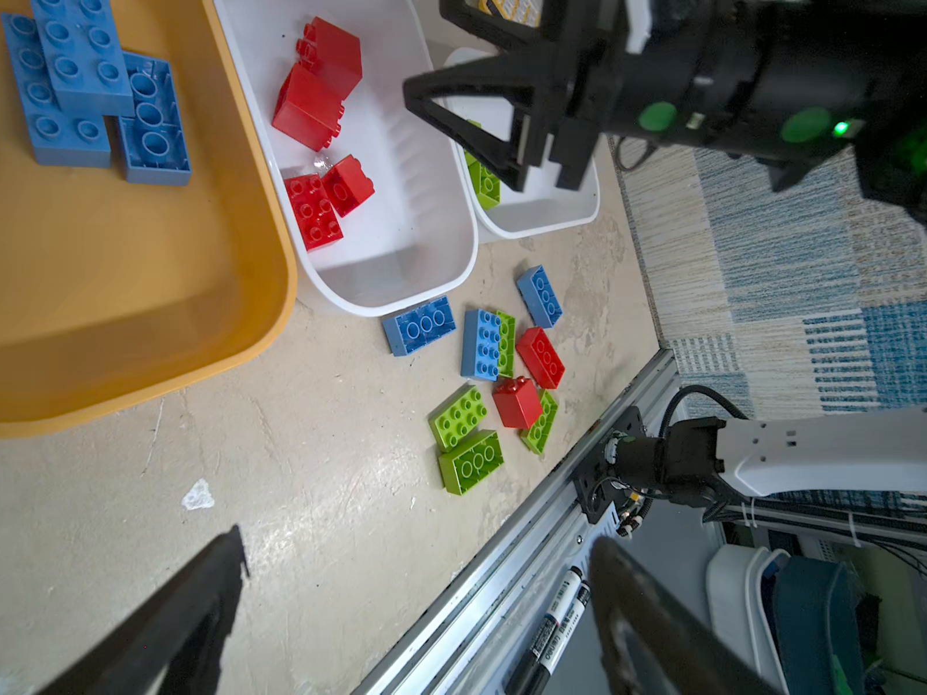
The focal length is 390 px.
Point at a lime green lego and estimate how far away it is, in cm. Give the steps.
Pixel: (533, 435)
Opposite edges: (529, 448), (553, 398)
Span in the image = √((553 - 529)² + (448 - 398)²) = 55 px
True span ≈ 6.6 cm
Distance from the camera = focal length · true span / span in the image = 390 · 6.6 / 55 = 46.8 cm
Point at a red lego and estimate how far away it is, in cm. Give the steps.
Pixel: (537, 351)
Opposite edges: (525, 332), (558, 385)
Span in the image = √((558 - 525)² + (385 - 332)²) = 62 px
True span ≈ 7.5 cm
Distance from the camera = focal length · true span / span in the image = 390 · 7.5 / 62 = 47.2 cm
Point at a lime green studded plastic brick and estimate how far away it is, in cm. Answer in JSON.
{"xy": [475, 459], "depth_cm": 36.7}
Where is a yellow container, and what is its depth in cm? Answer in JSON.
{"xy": [77, 291], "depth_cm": 21.1}
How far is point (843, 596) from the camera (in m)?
0.624
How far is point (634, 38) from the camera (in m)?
0.164
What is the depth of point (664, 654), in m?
0.066
